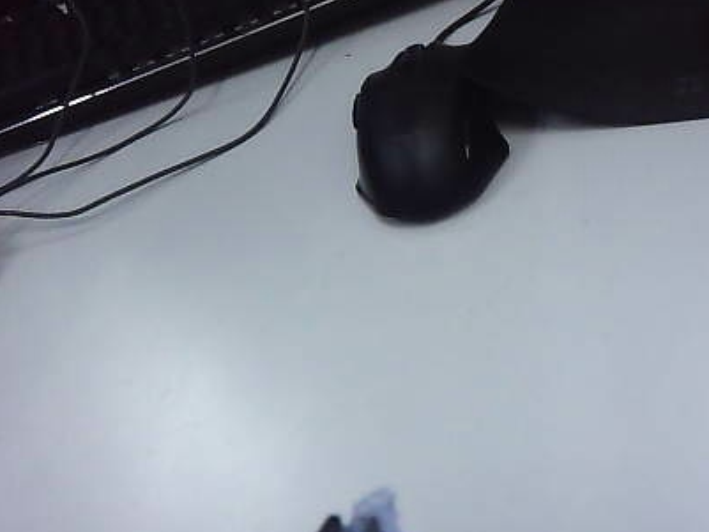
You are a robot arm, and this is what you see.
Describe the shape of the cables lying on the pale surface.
Long, thin and curved.

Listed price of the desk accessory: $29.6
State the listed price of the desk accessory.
The desk accessory is listed at $29.6.

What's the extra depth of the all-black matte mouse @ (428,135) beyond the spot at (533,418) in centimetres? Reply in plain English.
Depth-wise, the all-black matte mouse @ (428,135) exceeds the spot at (533,418) by 8.0 cm.

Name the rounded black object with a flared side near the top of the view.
It is a computer mouse.

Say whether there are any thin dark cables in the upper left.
Yes, there are.

